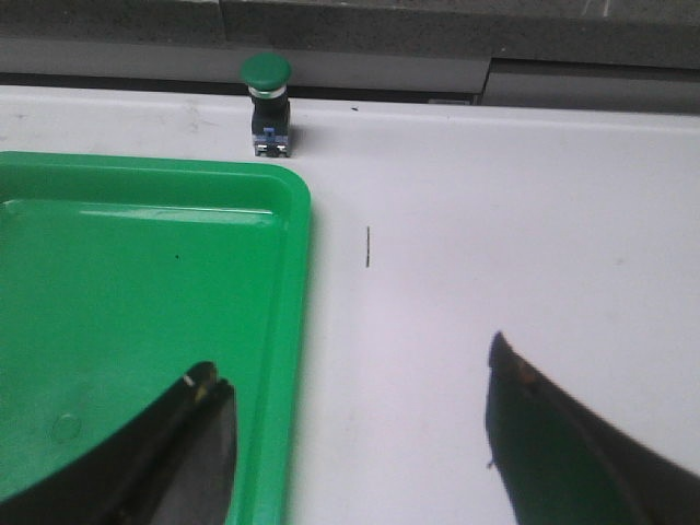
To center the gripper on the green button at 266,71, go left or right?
Left.
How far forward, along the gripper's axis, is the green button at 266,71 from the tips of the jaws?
Approx. 32.2 centimeters.
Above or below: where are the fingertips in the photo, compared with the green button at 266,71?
Below.
